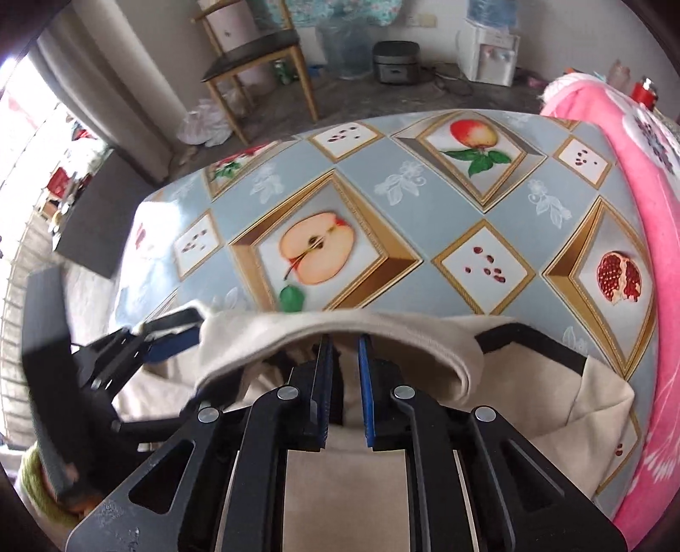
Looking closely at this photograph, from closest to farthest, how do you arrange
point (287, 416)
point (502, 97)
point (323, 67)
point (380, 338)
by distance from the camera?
1. point (287, 416)
2. point (380, 338)
3. point (502, 97)
4. point (323, 67)

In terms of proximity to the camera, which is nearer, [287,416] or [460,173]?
[287,416]

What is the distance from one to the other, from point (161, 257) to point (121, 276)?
0.332 ft

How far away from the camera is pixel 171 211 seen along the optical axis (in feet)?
0.956

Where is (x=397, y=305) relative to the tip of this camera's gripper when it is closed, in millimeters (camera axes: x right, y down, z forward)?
(37, -16, 65)

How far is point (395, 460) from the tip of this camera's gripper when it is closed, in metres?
0.082

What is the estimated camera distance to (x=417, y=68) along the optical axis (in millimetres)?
929

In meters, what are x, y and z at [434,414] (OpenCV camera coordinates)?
(0.026, 0.041, 0.068)

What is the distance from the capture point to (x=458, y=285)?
0.189 m

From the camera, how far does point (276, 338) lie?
124mm

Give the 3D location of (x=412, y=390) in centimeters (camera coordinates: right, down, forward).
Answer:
(2.2, 3.7, 8.0)

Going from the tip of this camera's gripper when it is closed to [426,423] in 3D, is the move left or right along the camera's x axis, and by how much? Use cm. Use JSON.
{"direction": "right", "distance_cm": 2.2}

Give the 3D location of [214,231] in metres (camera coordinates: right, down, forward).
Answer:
(-0.145, -0.052, 0.258)

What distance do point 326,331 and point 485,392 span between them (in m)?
0.119

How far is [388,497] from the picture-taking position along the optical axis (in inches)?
4.88

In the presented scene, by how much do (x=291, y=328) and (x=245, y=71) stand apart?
156.2 centimetres

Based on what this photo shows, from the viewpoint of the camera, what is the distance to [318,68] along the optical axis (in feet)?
3.851

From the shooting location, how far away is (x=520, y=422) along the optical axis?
133mm

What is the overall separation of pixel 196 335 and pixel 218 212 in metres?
0.147

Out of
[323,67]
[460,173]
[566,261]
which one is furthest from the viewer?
[323,67]

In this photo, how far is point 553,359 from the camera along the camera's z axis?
14.0 centimetres

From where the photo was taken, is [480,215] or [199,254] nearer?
[480,215]

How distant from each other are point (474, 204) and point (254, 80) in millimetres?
1524

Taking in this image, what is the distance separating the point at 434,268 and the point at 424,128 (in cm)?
17.5

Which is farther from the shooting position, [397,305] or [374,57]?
[374,57]

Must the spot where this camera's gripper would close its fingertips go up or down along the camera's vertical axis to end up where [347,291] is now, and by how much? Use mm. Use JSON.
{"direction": "up", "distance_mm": 26}

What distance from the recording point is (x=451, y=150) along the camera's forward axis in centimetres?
23.7
